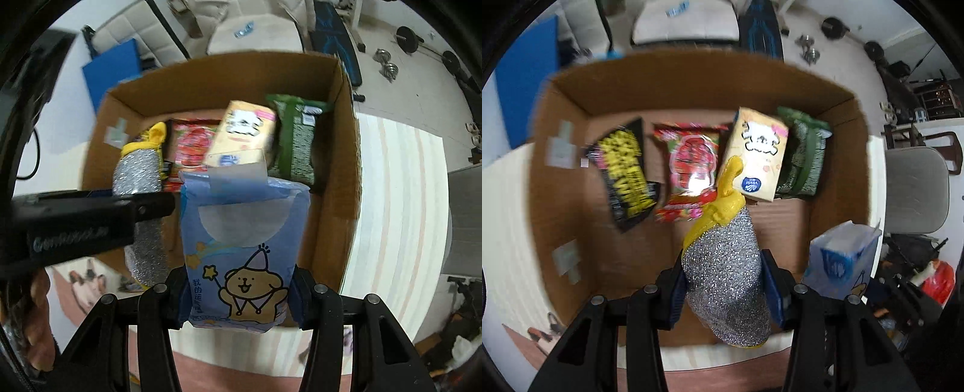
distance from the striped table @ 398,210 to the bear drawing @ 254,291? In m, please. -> Roughly 0.287 metres in a straight line.
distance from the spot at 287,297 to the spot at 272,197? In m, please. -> Roughly 0.057 metres in a straight line.
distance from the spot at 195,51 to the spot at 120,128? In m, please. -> Roughly 1.126 metres in a straight line.
